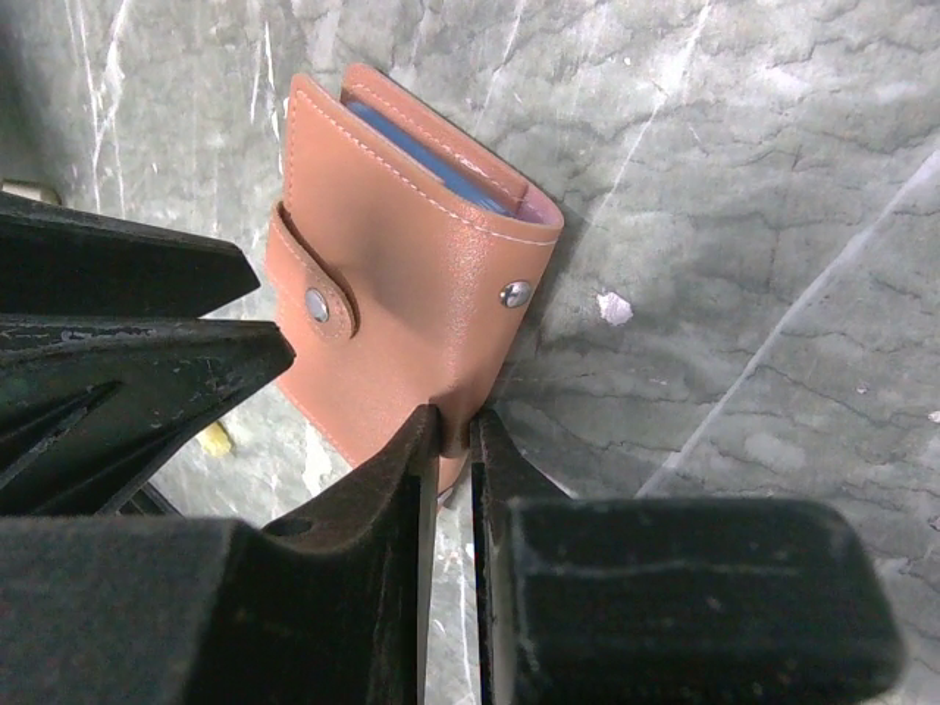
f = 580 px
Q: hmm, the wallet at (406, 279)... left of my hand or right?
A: left
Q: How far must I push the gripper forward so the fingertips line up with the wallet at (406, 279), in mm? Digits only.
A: 12
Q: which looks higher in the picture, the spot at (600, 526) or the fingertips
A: the fingertips
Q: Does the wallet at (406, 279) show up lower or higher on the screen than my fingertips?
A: higher
